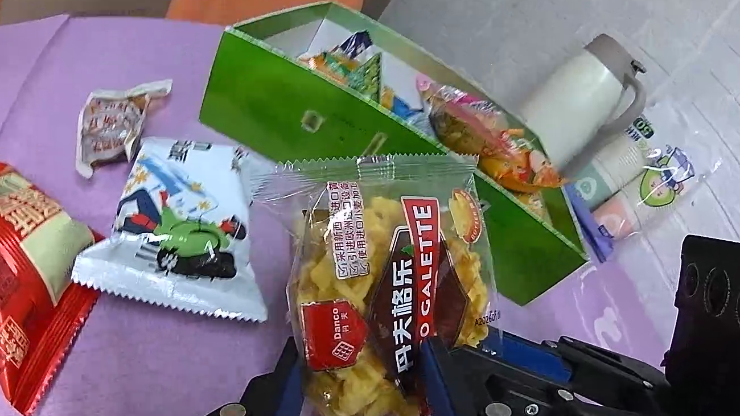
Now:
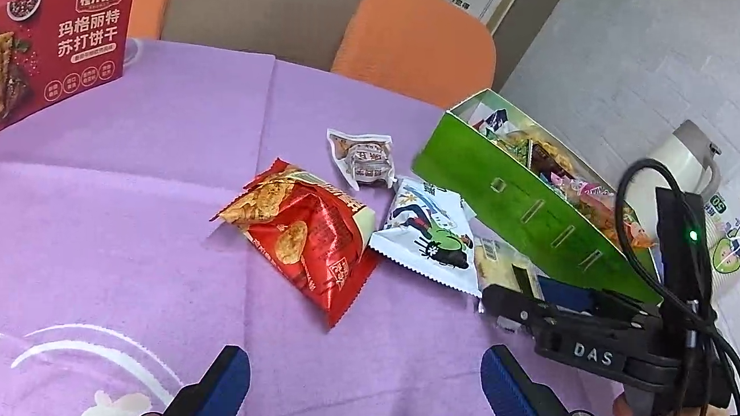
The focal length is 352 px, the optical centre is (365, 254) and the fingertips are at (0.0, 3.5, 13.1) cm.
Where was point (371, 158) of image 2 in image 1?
[104, 125]
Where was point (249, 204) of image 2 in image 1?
out of view
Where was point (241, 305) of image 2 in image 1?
out of view
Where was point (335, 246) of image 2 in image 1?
out of view
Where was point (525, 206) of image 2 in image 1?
[358, 146]
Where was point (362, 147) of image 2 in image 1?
[102, 110]
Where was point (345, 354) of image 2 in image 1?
out of view
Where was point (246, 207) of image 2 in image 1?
out of view
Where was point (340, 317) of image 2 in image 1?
[31, 403]
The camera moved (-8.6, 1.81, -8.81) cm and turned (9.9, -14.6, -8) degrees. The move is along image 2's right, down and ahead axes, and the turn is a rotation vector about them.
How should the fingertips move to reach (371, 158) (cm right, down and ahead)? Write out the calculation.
Same point in image 1: (104, 125)
Lens distortion: too large to triangulate
Depth by eye ~ 25.4 cm
Right of the camera ~ 0.5 cm
Down from the camera ~ -7.1 cm
From the fingertips = (right, down, depth) - fingertips = (0.5, -7.1, 25.4) - (0.0, 3.5, 13.1) = (0.5, -10.6, 12.3) cm
Would closing now pinch that exact spot? no
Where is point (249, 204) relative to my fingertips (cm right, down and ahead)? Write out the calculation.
Same point in image 1: out of view, so can't triangulate
Depth by eye ~ 17.3 cm
Right of the camera ~ -6.0 cm
Down from the camera ~ -2.6 cm
From the fingertips = (right, down, depth) - fingertips = (-6.0, -2.6, 17.3) - (0.0, 3.5, 13.1) = (-6.0, -6.1, 4.2) cm
Would closing now pinch that exact spot? no
